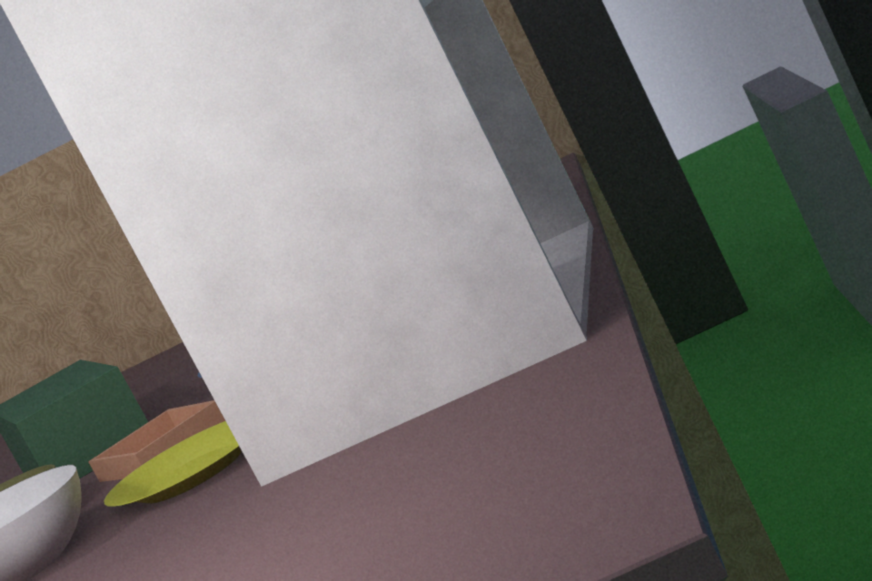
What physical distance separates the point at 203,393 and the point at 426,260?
27.22 inches

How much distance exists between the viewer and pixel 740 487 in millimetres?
2552

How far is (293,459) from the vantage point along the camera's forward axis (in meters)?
1.50

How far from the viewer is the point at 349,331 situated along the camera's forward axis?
1463 millimetres

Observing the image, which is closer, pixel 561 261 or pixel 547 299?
pixel 547 299

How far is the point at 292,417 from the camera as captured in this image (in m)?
1.49

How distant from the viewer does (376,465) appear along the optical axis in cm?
139.2

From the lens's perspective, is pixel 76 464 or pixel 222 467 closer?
pixel 222 467

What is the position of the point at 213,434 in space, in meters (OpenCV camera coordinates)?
(-0.222, 0.144, 1.736)

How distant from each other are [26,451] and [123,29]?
0.69 metres

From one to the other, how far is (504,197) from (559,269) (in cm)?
29.4

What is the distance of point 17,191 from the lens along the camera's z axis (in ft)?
8.18

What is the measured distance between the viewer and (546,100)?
2.44 m

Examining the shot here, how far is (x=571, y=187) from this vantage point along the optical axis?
1856 millimetres

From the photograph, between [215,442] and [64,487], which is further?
[215,442]

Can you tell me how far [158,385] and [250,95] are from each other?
920mm

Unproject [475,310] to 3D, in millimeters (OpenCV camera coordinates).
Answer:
(33, 16, 1447)
